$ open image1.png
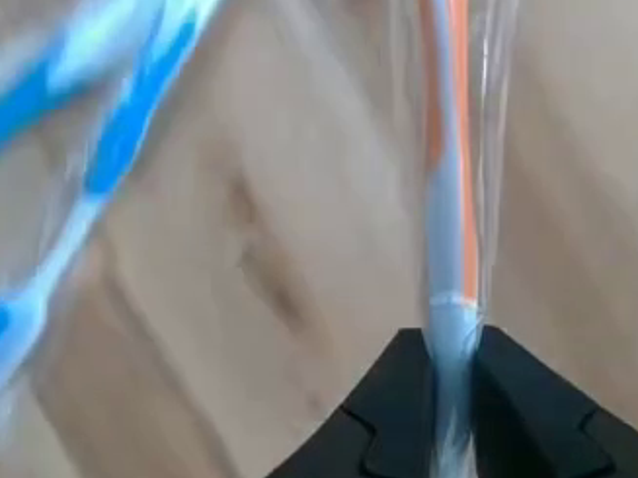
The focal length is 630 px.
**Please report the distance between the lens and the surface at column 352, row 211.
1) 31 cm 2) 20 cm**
2

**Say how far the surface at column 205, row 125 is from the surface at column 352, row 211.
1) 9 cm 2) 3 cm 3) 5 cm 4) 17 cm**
3

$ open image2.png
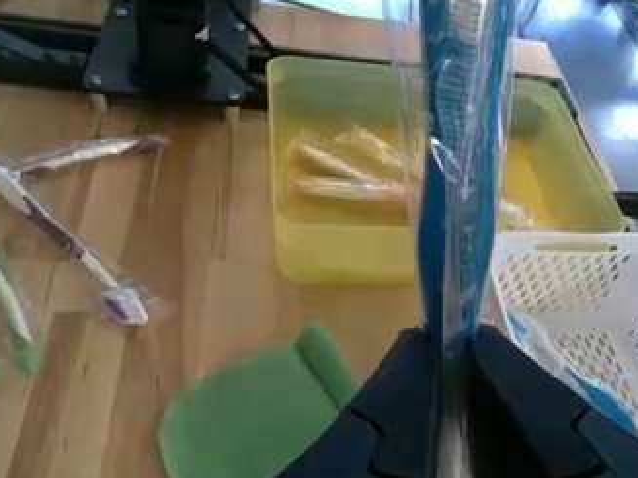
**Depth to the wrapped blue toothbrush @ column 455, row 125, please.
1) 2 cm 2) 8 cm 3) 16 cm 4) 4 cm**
2

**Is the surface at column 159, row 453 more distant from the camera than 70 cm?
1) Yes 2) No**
2

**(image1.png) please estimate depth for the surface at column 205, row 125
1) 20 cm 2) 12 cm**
1

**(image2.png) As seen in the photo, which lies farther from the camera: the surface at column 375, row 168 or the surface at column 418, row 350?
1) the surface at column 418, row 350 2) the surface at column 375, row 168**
2

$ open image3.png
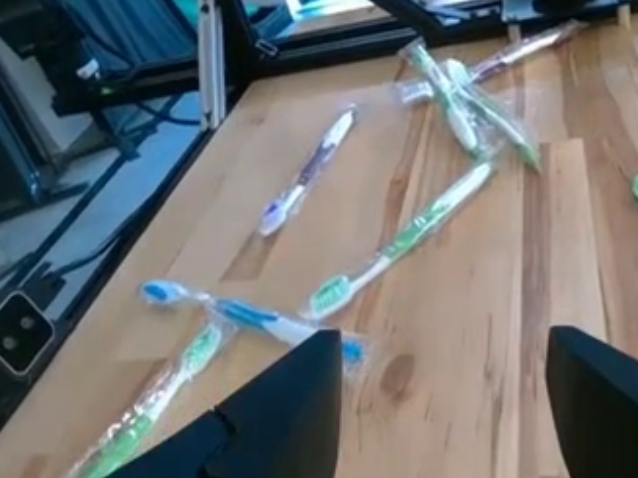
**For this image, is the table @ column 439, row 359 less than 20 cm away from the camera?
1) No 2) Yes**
1

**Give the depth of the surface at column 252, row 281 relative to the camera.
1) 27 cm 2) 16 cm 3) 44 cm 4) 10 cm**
3

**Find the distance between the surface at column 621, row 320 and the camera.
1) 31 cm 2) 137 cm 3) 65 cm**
1

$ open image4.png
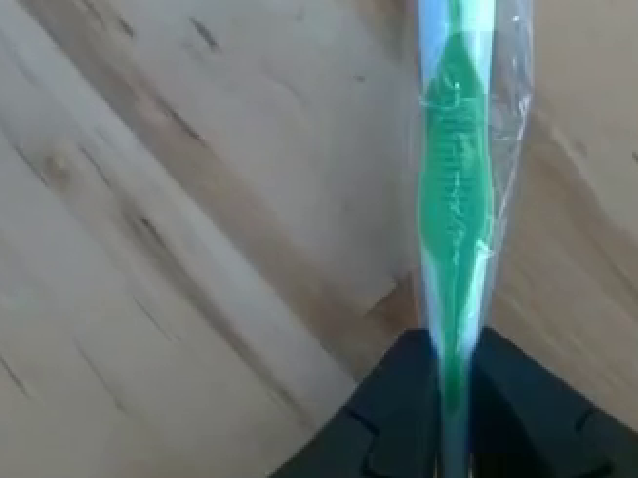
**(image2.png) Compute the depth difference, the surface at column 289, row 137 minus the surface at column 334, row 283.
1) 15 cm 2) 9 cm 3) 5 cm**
2

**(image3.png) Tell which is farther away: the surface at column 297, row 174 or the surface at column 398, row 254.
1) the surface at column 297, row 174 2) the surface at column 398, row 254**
1

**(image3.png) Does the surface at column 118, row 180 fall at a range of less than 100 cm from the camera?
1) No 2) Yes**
1

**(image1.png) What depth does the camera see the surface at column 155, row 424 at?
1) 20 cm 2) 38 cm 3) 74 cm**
1

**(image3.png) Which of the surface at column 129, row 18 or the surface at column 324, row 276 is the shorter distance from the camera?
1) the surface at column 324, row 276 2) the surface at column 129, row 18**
1

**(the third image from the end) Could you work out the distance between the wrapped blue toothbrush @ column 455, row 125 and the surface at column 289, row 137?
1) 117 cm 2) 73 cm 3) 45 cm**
3

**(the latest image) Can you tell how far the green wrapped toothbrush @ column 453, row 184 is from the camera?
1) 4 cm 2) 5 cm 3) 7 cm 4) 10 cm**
4

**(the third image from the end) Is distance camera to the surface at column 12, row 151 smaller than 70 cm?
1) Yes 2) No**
1

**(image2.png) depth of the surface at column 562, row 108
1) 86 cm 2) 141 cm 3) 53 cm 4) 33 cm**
3

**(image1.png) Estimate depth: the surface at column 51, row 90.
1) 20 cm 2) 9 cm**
1

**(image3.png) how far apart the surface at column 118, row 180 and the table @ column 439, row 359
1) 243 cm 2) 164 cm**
1

